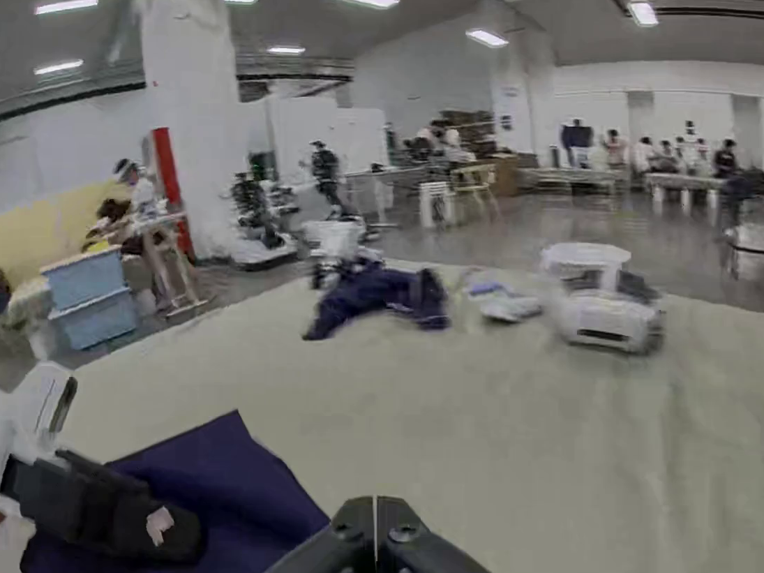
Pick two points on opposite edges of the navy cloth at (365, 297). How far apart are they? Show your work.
Physical size ≈ 27.2 cm
Edges: (319, 302), (444, 291)
Apparent size = sqrt((444 - 319)^2 + (302 - 291)^2) = 125 px
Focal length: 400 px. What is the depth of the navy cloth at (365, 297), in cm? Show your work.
Distance = focal length * physical size / apparent size = 400 * 27.2 / 125 = 87.0 cm
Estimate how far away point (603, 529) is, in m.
0.293
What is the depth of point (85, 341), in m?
2.348
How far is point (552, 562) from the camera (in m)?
0.278
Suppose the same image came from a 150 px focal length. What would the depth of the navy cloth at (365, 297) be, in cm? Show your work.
Distance = focal length * physical size / apparent size = 150 * 27.2 / 125 = 32.6 cm
